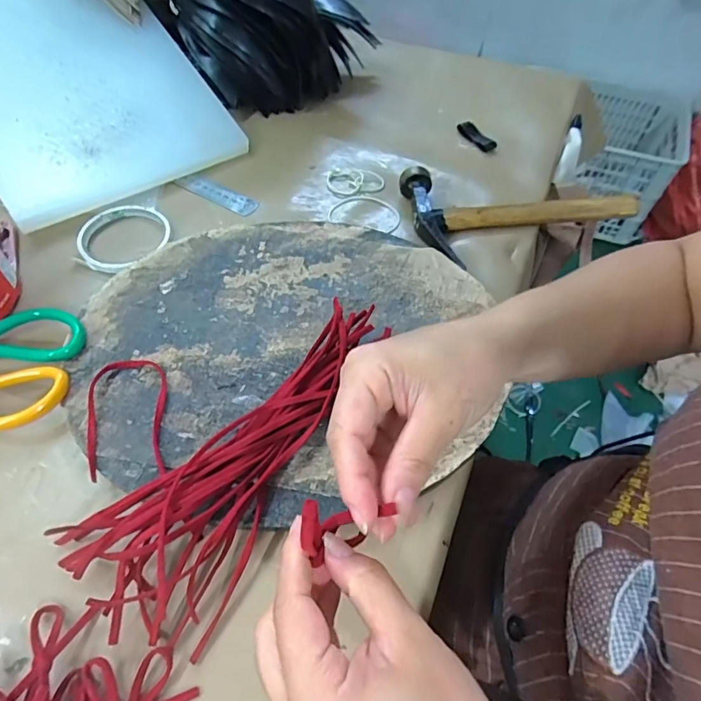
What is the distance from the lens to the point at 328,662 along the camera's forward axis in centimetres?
17.7

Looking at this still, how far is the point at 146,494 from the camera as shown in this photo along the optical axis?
12.20 inches

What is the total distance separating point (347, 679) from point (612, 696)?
0.445 ft

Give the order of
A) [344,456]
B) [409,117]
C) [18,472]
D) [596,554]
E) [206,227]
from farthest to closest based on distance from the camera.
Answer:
[409,117] → [206,227] → [18,472] → [596,554] → [344,456]

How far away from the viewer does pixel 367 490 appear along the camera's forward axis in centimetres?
20.6

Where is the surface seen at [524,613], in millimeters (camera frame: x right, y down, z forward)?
(112, 170, 309)

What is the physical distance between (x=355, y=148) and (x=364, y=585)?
19.79 inches

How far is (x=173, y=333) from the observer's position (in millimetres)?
398

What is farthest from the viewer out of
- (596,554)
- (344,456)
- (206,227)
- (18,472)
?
(206,227)

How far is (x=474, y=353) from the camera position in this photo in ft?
0.77

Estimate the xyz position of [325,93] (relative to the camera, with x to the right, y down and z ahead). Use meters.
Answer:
(-0.032, -0.327, 0.606)

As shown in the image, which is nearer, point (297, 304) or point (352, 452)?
point (352, 452)

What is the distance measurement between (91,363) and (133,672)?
219 millimetres

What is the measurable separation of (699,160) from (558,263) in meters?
0.93

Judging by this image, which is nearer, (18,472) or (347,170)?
(18,472)

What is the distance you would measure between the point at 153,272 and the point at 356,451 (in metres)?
0.31

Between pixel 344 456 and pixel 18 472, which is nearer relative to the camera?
pixel 344 456

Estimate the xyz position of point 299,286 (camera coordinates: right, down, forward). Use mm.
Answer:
(-46, -58, 429)

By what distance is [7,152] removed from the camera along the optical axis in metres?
0.46

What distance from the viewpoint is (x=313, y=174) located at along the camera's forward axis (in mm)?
538

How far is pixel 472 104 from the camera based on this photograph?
1.941ft

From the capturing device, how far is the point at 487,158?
1.837 ft

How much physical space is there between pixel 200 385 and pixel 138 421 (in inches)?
2.00
